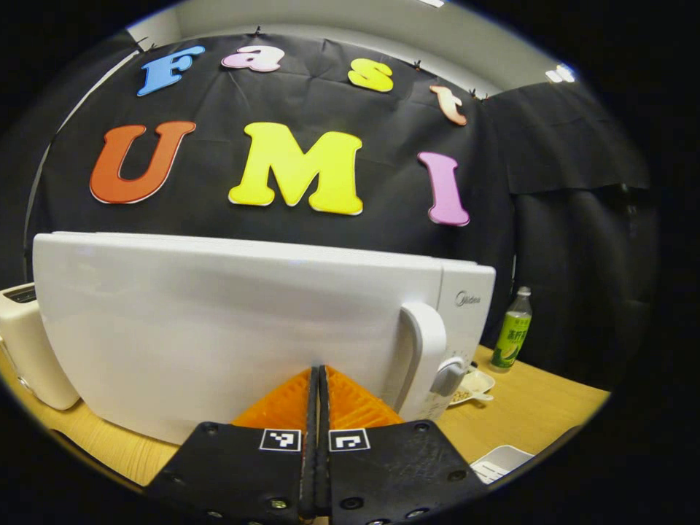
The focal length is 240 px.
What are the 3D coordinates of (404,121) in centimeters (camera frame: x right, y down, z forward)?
(20.9, -56.0, 66.7)

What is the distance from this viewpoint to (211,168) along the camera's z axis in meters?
0.455

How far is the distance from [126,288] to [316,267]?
0.387 ft

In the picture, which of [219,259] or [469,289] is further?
[469,289]

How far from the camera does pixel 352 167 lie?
606mm

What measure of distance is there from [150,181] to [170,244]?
52.0 centimetres

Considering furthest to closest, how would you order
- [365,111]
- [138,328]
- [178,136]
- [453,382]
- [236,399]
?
[365,111], [178,136], [453,382], [236,399], [138,328]

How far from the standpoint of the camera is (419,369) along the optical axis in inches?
4.88

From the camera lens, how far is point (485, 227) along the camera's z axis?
74.4 cm

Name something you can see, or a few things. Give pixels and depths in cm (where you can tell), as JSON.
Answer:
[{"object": "table", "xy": [534, 405]}, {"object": "microwave oven", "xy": [236, 328], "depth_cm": 11.5}]

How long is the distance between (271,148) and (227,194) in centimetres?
18.4

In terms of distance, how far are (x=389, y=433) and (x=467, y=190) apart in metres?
0.858

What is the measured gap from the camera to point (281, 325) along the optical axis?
0.405 feet

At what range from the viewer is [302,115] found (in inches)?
21.47

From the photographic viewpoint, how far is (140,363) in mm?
91

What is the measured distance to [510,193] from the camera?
800 mm

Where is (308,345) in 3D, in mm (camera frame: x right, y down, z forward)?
(-24, 56, 130)

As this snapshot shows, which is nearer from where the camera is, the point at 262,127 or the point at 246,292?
the point at 246,292
